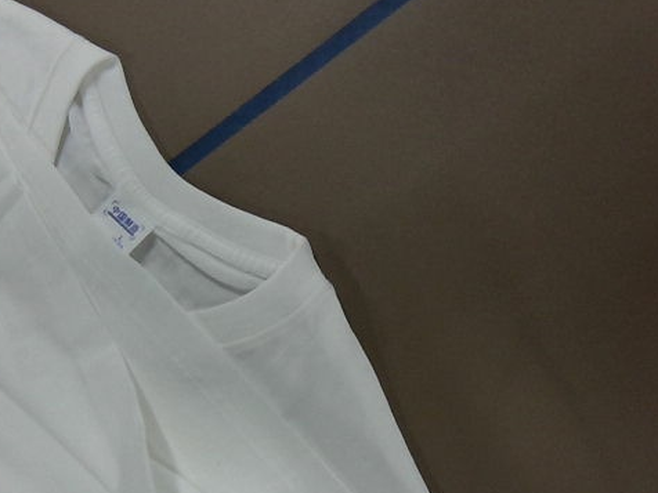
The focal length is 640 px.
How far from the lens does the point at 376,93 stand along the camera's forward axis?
31.2 cm

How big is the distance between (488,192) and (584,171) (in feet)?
0.139

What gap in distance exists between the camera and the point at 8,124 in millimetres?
355

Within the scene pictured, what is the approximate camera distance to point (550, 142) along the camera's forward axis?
29.6 cm

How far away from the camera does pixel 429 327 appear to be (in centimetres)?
30.0

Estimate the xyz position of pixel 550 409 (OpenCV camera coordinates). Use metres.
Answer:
(0.099, 0.073, 0.286)

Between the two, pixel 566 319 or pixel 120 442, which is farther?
pixel 120 442

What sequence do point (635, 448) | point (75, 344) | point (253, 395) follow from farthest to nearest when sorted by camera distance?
point (75, 344), point (253, 395), point (635, 448)

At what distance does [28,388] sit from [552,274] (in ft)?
0.904

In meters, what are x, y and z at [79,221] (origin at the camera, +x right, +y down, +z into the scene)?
(-0.134, -0.013, 0.340)

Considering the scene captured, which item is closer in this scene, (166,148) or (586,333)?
(586,333)

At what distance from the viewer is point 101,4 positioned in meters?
0.348

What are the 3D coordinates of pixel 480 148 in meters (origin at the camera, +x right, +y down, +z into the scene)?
(0.070, -0.046, 0.301)

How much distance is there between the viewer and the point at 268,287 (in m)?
0.313

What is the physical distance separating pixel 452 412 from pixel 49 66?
0.921 feet

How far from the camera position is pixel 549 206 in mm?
293

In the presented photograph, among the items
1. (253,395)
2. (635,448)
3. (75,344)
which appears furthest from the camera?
(75,344)

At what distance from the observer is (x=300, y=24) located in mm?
322

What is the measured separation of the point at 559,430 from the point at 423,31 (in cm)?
19.5

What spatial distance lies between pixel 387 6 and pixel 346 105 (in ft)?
0.170

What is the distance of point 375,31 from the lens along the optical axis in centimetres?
31.5

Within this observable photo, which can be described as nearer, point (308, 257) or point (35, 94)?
point (308, 257)

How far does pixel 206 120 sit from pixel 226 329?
10.7 centimetres
